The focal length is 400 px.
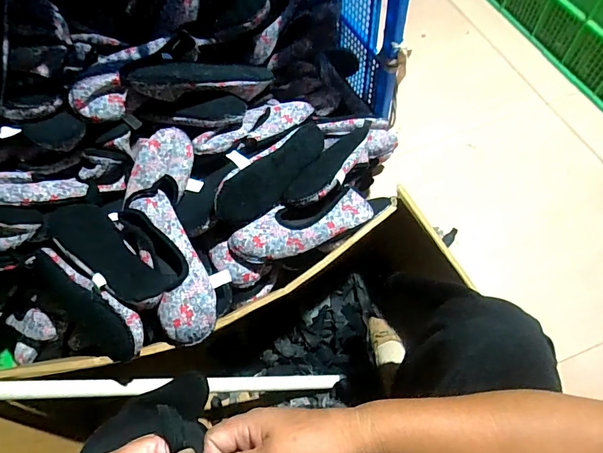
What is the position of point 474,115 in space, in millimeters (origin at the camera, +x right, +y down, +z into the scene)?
(659, -422, 1528)

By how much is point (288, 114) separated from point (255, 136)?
0.271ft

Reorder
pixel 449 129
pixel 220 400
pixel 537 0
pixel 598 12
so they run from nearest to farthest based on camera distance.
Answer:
pixel 220 400, pixel 598 12, pixel 537 0, pixel 449 129

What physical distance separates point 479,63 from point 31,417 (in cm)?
159.5

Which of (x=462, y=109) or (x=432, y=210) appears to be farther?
(x=432, y=210)

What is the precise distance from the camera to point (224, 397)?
811 mm

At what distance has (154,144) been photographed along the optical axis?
69.6 cm

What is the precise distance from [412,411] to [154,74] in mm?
622

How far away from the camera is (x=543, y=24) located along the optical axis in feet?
4.50

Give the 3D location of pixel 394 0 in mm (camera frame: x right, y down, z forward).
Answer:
(185, -449, 798)

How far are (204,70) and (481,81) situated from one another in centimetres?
113.3

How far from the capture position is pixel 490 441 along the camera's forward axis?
30.5cm

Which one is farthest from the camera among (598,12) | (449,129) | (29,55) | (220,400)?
(449,129)

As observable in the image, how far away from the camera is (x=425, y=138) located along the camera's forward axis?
68.22 inches

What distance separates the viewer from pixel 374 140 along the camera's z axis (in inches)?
34.55

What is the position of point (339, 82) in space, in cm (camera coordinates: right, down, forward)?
(9.5, -36.1, 100.5)

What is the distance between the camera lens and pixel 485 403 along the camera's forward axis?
0.32 m

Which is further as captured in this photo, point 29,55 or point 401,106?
point 401,106

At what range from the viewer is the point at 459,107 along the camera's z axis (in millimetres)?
1560

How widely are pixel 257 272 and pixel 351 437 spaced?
0.41 metres

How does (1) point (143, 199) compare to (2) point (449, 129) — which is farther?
(2) point (449, 129)

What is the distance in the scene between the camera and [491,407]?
0.32m

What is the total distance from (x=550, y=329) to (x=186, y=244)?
3.884ft
